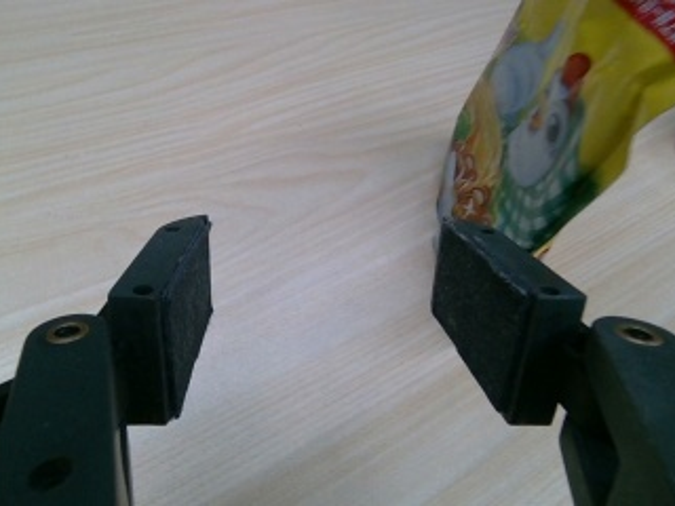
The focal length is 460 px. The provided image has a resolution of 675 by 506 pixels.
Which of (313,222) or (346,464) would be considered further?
(313,222)

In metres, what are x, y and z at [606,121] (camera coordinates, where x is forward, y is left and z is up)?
(0.112, -0.062, 0.031)

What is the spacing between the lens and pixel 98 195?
0.195 metres

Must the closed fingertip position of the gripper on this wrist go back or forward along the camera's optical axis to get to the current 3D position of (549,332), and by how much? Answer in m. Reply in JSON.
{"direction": "back", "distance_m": 0.032}

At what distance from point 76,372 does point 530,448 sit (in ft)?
0.495

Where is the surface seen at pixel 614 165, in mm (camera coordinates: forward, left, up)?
(111, -63, 20)

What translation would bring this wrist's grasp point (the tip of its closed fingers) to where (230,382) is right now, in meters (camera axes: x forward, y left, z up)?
(0.042, 0.035, -0.042)

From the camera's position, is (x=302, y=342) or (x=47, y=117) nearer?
(x=302, y=342)

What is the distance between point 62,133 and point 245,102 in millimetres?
98

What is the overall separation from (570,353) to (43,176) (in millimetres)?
214

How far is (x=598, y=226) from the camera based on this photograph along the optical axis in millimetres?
242

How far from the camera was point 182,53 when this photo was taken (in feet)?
0.910

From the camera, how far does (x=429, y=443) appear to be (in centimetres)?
15.5

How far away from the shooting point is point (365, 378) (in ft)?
0.542

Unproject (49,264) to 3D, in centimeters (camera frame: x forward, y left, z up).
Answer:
(16.9, 11.3, -0.5)

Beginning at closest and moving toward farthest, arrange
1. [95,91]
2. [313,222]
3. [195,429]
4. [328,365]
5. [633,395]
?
[633,395]
[195,429]
[328,365]
[313,222]
[95,91]

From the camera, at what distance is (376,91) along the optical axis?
0.944ft

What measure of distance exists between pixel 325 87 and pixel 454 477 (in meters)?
0.221

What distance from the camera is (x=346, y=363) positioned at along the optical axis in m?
0.167

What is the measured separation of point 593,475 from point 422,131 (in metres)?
0.224

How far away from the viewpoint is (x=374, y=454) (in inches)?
5.87

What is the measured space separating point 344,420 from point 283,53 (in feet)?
0.783

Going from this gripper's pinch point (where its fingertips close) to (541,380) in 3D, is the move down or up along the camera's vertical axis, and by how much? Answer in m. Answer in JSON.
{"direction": "down", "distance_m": 0.020}

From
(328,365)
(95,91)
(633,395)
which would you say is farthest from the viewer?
(95,91)

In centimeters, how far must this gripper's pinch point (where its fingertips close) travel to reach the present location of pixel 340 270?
8.2

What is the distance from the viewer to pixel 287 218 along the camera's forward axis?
20.7 cm

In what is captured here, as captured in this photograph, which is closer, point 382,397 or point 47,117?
point 382,397
